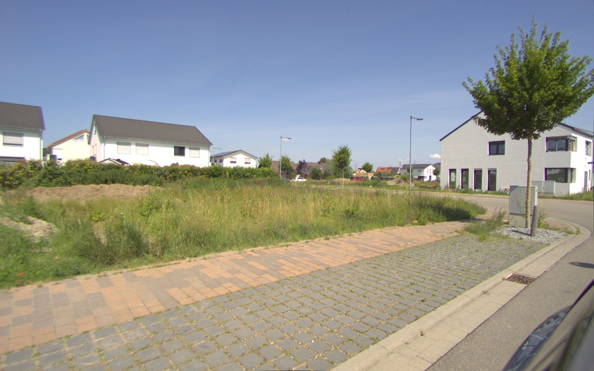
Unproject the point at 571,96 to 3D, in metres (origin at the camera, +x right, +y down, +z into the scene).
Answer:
(7.98, -2.37, 8.80)

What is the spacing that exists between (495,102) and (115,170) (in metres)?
27.7

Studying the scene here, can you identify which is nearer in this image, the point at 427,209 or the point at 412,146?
the point at 427,209

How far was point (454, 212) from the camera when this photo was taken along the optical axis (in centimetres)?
1171

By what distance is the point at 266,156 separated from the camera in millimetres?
56625

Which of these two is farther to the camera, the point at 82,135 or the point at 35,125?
the point at 82,135

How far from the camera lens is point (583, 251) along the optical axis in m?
6.92

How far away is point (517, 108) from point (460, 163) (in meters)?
29.1

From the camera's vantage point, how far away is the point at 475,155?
1340 inches

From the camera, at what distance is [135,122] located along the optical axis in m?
44.5

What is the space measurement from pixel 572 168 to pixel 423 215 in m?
26.8

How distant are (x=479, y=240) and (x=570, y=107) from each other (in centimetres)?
509

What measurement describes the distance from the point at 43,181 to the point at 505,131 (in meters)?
29.4

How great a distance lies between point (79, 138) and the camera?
186 feet

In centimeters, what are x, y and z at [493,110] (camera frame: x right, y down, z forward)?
(650, -222, 995)

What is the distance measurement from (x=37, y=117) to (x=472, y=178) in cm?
5011

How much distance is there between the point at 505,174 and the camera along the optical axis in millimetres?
31685

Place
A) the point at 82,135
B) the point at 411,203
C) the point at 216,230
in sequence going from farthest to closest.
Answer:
the point at 82,135 > the point at 411,203 > the point at 216,230

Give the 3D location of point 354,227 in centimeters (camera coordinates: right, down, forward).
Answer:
(173, 123, 863)

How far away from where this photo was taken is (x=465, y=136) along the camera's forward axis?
34.9 metres

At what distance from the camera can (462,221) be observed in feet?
36.1

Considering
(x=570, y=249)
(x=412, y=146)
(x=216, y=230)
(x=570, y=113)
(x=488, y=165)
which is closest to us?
(x=216, y=230)
